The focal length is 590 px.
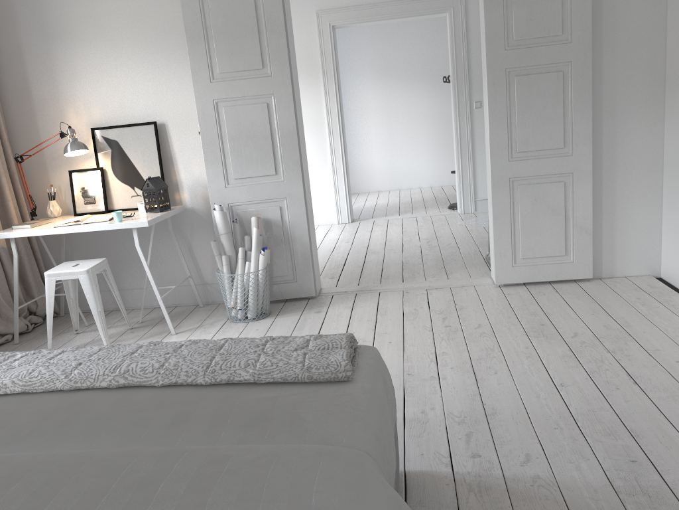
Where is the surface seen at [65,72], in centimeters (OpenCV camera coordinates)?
(-197, -129, 422)

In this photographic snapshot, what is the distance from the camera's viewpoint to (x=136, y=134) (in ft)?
13.8

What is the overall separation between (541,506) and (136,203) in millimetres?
3418

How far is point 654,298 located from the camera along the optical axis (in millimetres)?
3666

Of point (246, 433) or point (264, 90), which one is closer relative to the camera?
point (246, 433)

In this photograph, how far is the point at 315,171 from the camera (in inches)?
285

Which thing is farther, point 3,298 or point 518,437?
point 3,298

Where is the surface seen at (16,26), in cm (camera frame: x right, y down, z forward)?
(-230, -160, 418)

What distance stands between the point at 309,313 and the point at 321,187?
3445mm

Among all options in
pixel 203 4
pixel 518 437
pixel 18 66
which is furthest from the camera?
pixel 18 66

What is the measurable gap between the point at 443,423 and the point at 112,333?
8.40 ft

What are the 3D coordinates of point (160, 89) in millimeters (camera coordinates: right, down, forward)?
(-1273, -1160, 4175)

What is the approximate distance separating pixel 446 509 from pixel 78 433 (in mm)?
1172

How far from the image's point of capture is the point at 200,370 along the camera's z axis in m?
1.75

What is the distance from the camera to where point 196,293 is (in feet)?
14.5

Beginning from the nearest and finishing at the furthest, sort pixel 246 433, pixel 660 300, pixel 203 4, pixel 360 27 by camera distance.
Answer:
pixel 246 433, pixel 660 300, pixel 203 4, pixel 360 27

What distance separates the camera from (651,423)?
231cm

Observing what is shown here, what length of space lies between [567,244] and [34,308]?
12.8 feet

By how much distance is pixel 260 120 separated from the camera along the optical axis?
406 cm

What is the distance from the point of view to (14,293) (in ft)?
13.0

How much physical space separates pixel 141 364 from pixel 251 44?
2.76 meters

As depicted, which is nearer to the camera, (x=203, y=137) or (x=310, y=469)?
(x=310, y=469)

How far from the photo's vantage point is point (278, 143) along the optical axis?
13.5ft
